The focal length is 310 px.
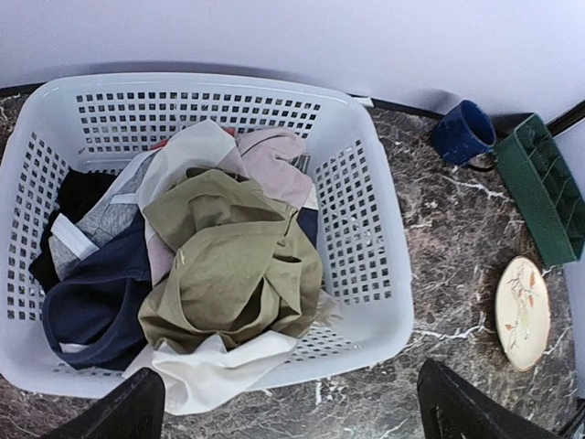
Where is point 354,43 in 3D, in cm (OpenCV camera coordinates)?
(9.7, -24.6, 38.2)

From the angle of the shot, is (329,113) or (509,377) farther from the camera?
(509,377)

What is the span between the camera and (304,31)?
0.357 m

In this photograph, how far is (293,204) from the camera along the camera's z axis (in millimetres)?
322

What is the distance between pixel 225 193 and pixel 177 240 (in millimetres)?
50

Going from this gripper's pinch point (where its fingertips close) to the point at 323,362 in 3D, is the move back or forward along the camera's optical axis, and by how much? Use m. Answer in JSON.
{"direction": "forward", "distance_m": 0.126}

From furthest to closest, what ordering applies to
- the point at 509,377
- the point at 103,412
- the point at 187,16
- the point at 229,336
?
the point at 509,377 > the point at 187,16 > the point at 229,336 > the point at 103,412

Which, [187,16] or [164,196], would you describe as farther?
[187,16]

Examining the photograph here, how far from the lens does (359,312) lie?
291mm

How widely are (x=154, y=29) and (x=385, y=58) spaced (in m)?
0.327

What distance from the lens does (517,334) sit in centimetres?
41.1

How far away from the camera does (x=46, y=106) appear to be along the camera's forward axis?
216mm

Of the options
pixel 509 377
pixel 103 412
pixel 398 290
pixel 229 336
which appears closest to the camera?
pixel 103 412

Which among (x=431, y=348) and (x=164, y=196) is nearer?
(x=164, y=196)

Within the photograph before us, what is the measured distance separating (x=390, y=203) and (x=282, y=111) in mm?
143

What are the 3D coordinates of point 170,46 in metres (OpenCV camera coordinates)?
(-0.149, -0.227, 0.348)

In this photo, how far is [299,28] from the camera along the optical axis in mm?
352

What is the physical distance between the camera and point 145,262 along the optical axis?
0.701 ft

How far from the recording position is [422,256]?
40.6cm

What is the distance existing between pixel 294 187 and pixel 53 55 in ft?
1.223

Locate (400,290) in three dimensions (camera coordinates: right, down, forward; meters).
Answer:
(0.101, 0.061, 0.257)

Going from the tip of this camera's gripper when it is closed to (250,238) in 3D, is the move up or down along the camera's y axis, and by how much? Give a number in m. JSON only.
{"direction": "up", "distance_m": 0.041}

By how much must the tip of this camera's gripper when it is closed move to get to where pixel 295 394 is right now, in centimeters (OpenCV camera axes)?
(0.9, 13.1, 20.7)

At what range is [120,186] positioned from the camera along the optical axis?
0.262 meters

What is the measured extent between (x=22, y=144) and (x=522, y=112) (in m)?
0.875

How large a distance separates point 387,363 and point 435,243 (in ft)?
0.614

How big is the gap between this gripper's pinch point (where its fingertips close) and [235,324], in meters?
0.137
